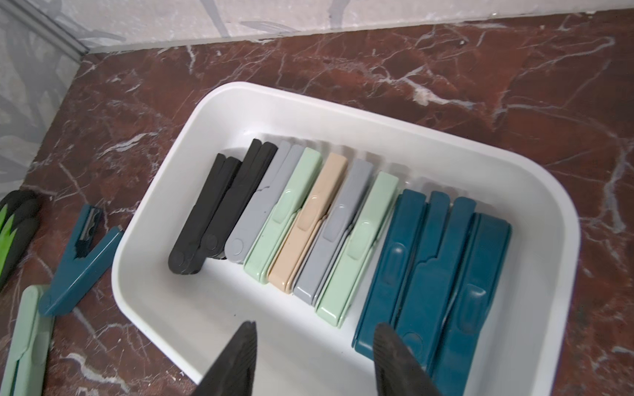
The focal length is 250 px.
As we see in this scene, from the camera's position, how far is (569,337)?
8.16 inches

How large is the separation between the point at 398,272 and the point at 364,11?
33.4cm

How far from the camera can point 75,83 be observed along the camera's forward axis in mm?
489

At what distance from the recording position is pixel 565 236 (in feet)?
0.541

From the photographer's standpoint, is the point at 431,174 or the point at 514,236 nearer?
the point at 514,236

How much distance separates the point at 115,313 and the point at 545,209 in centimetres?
46.5

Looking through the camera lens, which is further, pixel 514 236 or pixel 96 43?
pixel 96 43

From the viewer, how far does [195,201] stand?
12.16 inches

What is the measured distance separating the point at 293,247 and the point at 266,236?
0.032 m

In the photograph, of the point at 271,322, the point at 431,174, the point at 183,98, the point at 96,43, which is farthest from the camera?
the point at 96,43

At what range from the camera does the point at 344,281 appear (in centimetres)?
22.8

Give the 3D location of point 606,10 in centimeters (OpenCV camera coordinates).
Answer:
(31.5, -19.1, 27.2)

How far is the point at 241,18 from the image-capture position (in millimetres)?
401

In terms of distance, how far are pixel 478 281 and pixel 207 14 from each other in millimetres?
513

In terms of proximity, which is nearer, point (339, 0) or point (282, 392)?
point (282, 392)

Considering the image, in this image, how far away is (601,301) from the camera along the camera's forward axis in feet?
0.683

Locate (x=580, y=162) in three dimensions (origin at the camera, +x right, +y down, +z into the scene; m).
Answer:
(0.247, -0.032, 0.237)

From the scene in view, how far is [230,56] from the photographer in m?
0.395

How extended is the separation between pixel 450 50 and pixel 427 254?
237 millimetres

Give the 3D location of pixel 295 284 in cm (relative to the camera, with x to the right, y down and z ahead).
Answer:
(-2.1, 7.7, 24.0)

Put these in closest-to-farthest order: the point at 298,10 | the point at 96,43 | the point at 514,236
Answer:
the point at 514,236 < the point at 298,10 < the point at 96,43

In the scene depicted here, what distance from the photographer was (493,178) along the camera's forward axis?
20.1 cm

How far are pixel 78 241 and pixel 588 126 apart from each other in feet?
2.033
